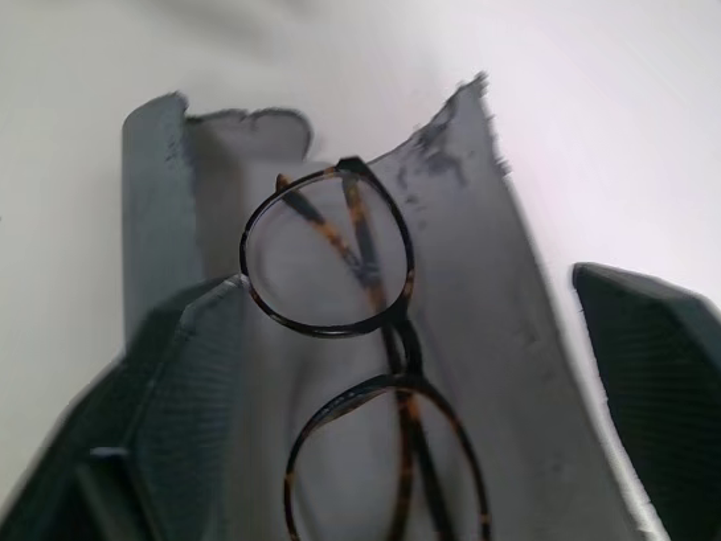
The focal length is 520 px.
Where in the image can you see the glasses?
(400, 316)

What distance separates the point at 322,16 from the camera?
22.8 centimetres

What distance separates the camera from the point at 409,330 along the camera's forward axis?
0.165m

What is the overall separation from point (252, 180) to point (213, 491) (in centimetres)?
11.2

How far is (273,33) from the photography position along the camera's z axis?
0.213m

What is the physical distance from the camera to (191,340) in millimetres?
72

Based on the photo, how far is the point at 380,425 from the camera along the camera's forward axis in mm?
149

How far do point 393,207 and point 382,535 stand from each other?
104 millimetres

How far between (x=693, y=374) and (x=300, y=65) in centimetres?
18.5

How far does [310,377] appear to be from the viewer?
0.149 meters

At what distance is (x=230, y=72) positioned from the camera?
0.195 meters

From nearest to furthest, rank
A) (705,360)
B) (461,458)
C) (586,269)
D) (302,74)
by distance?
1. (705,360)
2. (586,269)
3. (461,458)
4. (302,74)

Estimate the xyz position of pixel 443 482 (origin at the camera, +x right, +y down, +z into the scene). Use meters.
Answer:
(0.023, 0.058, 0.145)

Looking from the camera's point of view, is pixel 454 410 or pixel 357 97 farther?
pixel 357 97

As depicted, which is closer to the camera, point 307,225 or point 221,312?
point 221,312

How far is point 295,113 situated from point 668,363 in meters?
0.158

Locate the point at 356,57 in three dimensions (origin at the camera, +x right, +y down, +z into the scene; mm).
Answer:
(-2, -92, 222)

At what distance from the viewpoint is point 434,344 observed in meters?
0.163
